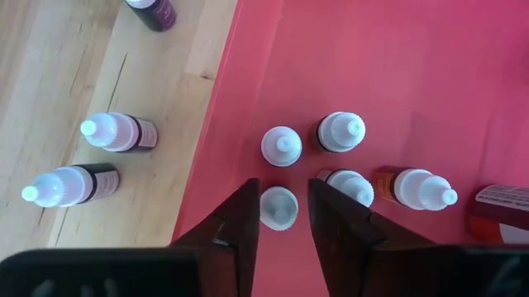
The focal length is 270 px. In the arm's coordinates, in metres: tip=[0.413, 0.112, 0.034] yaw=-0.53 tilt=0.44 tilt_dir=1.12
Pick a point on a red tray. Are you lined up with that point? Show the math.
Red tray: pixel (463, 74)
Where the gripper would land: (288, 193)
Offset right in the picture ≈ 0.104 m
Offset up in the picture ≈ 0.066 m
Picture right, in the arm's axes = (cos(yaw), sin(yaw)) = (cos(-0.53), sin(-0.53)) = (0.863, -0.506)
Picture up, in the arm's axes = (-sin(yaw), cos(yaw)) = (0.506, 0.863)
Move = offset right × picture right + offset up × picture up = 0.104 × (0.863, -0.506) + 0.066 × (0.506, 0.863) = (0.123, 0.004) m
Goal = tip + move = (0.413, 0.112) + (0.123, 0.004) = (0.536, 0.116) m
Distance to move = √(0.123² + 0.004²) = 0.123 m
Lined up (within 0.02 m)? 0.123 ≥ 0.02, so no
